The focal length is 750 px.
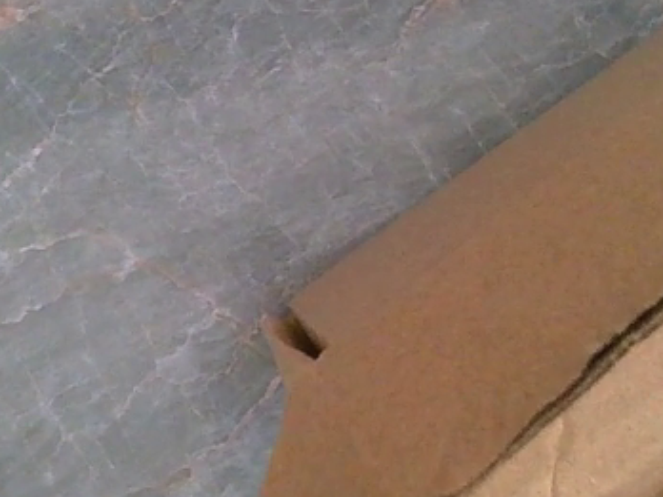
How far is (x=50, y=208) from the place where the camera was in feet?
0.886

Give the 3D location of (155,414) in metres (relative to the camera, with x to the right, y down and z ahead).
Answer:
(-0.066, 0.062, 0.273)

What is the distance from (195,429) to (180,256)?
6.5 cm

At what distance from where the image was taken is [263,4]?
278 millimetres

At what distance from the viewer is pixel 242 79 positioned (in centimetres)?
27.7

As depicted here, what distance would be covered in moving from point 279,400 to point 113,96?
5.03 inches

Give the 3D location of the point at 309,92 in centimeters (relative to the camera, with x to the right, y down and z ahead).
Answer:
(-0.8, -5.7, 27.9)

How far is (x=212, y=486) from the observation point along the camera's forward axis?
0.900 ft

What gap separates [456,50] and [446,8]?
16 mm

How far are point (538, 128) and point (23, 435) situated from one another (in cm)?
21.9

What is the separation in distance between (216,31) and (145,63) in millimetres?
28

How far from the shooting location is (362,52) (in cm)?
28.1

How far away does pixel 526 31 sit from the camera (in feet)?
0.939

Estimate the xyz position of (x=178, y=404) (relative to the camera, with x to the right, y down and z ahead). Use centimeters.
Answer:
(-5.7, 5.8, 27.3)

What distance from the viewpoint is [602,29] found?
28.9 cm

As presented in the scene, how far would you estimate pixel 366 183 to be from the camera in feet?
0.920

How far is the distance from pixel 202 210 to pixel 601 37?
6.39 inches

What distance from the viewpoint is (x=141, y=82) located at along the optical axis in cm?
27.3
